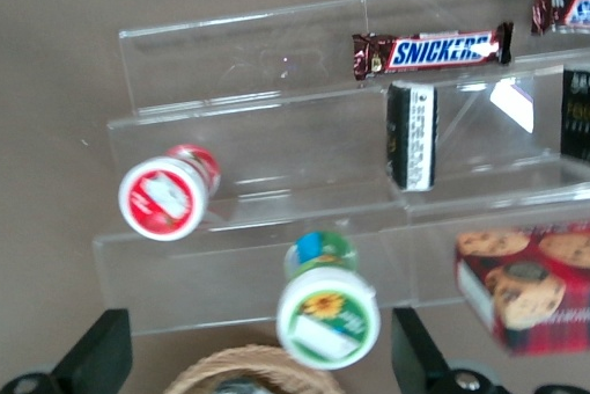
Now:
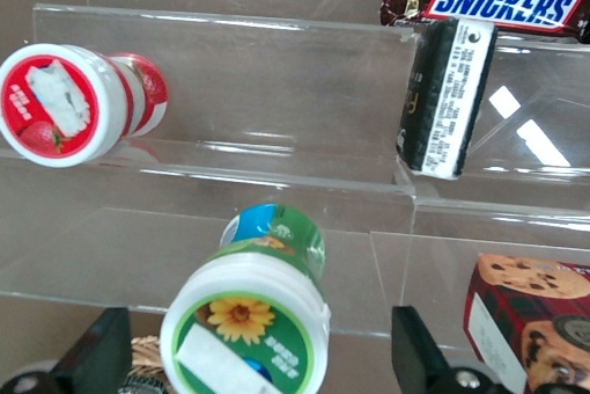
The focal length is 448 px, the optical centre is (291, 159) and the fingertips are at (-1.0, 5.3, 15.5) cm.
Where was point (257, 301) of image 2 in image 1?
[330, 294]
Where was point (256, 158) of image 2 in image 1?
[290, 200]
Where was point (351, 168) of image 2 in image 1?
[359, 193]
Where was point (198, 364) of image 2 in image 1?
[305, 337]
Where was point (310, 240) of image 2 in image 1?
[345, 249]
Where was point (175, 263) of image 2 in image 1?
[256, 285]
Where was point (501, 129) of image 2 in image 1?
[458, 138]
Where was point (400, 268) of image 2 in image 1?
[408, 255]
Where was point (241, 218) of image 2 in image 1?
[298, 246]
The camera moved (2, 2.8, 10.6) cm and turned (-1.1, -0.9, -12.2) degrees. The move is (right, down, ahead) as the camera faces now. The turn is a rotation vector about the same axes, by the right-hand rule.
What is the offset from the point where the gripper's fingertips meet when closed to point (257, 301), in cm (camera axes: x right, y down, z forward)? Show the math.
Match in image 1: (330, 294)
Lens distortion: small
With the camera's turn undone = (330, 294) rotated by (1.1, 0.9, 12.2) degrees = (308, 291)
Shift in x = 308 - 257 = 51 px
Pixels from centre = 308 - 291 = 17 px
Depth = (focal length · move right - pixels from centre · move ahead) / shift = (448 · 2 - 17 · 10.6) / 51 = (896 - 180.2) / 51 = 715.8 / 51 = 14.0 cm
Right of the camera = (x - centre x) · depth / focal length = (257 - 291) · 14.0 / 448 = -1.1 cm
Down from the camera = (y - centre y) · depth / focal length = (301 - 159) · 14.0 / 448 = 4.4 cm
From the fingertips = (right, down, depth) - fingertips = (-1.1, 4.4, 14.0) - (-1.0, 5.3, 15.5) = (-0.1, -0.9, -1.5) cm
Is that point where the fingertips would close? maybe
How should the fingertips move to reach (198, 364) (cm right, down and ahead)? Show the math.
Match in image 1: (305, 337)
Lens distortion: small
With the camera's turn undone = (305, 337) rotated by (1.1, 0.9, 12.2) degrees = (275, 327)
Shift in x = 275 - 198 = 77 px
Pixels from centre = 275 - 291 = -16 px
Depth = (focal length · move right - pixels from centre · move ahead) / shift = (448 · 2 - (-16) · 10.6) / 77 = (896 - (-169.6)) / 77 = 1065.6 / 77 = 13.8 cm
Right of the camera = (x - centre x) · depth / focal length = (198 - 291) · 13.8 / 448 = -2.9 cm
Down from the camera = (y - centre y) · depth / focal length = (364 - 159) · 13.8 / 448 = 6.3 cm
From the fingertips = (right, down, depth) - fingertips = (-2.9, 6.3, 13.8) - (-1.0, 5.3, 15.5) = (-1.9, 1.0, -1.7) cm
Is that point where the fingertips would close? yes
